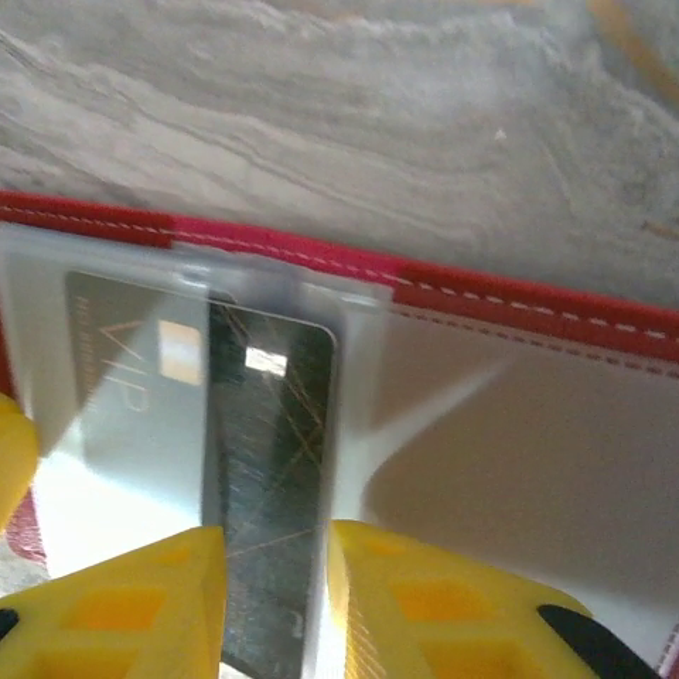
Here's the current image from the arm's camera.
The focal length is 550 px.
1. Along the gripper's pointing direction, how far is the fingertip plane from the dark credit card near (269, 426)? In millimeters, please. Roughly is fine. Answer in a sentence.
The fingertips would draw even with the dark credit card after a forward move of 14 mm.
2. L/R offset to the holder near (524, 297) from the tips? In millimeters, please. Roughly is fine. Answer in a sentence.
Taken left-right from the claw, the holder is located 34 mm to the right.
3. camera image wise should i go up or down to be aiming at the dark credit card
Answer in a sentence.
For pointing at the dark credit card, the required shift in the wrist image is up.
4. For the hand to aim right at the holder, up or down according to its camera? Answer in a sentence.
In the camera picture, the vertical way to aim at the holder is up.
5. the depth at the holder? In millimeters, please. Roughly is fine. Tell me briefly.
The holder lies at roughly 76 mm from the camera.
